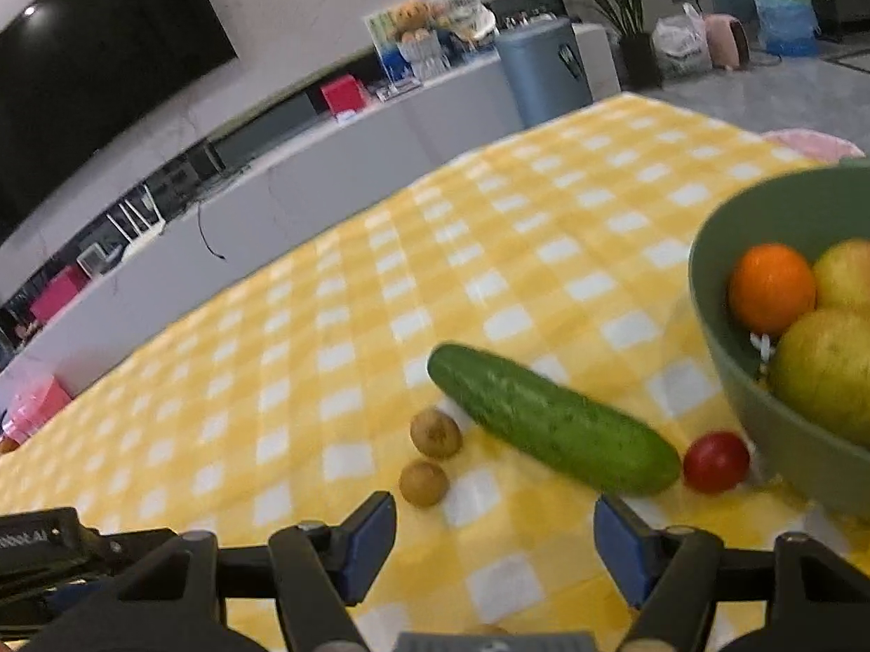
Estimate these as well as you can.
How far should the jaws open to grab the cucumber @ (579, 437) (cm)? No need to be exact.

About 4 cm across.

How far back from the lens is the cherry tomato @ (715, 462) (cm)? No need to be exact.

The cherry tomato @ (715, 462) sits about 20 cm away.

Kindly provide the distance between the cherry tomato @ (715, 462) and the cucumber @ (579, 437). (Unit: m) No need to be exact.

It comes to 0.06 m.

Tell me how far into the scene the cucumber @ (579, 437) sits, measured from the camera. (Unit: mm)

The camera is 223 mm from the cucumber @ (579, 437).

